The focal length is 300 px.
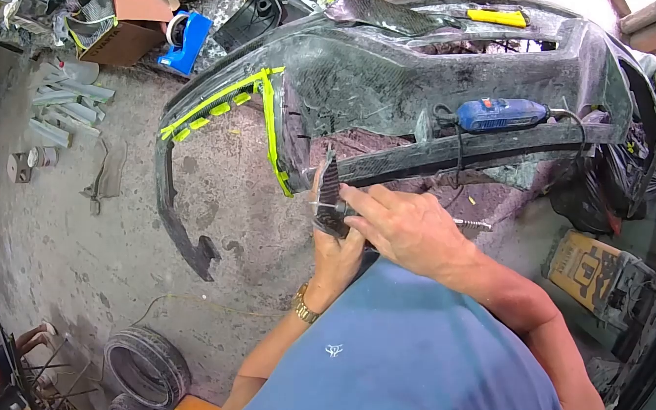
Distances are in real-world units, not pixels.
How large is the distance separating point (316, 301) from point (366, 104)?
340 millimetres

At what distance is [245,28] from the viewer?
0.62 metres

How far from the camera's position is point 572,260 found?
112.4 cm

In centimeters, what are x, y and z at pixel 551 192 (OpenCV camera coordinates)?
(125.9, -4.2, 133.8)

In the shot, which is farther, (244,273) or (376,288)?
(244,273)

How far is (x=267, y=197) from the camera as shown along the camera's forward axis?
1499 mm

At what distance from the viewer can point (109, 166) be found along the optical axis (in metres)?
1.58

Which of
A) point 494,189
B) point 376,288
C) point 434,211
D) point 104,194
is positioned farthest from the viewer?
point 104,194

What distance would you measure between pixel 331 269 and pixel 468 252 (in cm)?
15.9

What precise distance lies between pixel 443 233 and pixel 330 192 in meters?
0.14

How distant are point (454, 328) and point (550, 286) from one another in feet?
5.12

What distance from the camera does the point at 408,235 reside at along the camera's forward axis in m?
0.28

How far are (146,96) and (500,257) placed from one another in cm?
222.9

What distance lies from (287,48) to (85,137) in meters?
2.04

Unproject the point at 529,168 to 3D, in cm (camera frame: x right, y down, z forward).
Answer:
(45.7, -7.0, 56.2)

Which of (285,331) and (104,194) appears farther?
(104,194)

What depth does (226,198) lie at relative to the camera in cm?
151.8

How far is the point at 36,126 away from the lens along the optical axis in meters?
1.66

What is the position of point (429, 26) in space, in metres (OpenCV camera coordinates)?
(0.190, -0.308, 0.441)

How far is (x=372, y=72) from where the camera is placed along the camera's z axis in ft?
1.51

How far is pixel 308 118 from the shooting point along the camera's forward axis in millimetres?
551

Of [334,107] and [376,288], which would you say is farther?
[334,107]

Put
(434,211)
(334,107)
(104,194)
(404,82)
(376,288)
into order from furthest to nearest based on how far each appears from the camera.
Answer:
(104,194) > (334,107) > (404,82) > (376,288) > (434,211)
